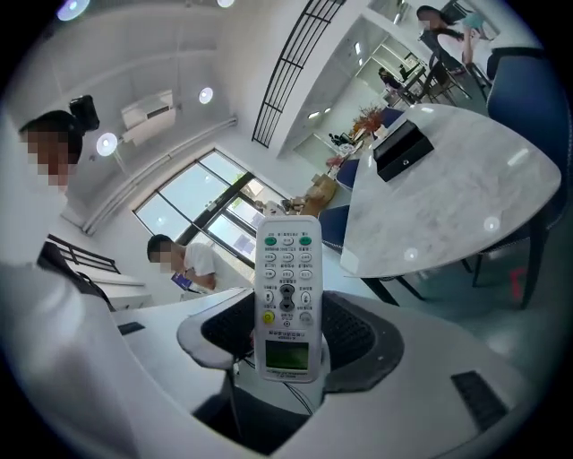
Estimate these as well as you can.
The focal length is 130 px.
What's the depth to the point at 314,284? (in m) Number only.
0.09
What's the depth to the point at 239,181? (in m) Number only.
4.18
What's the depth to the point at 284,307? (in m) Number only.
0.09
What's the depth to the point at 274,181? (in m) Number only.
4.43
What's the depth to the point at 331,132? (in m) Number only.
5.17
What's the depth to the point at 271,186? (in m) Number only.
4.52
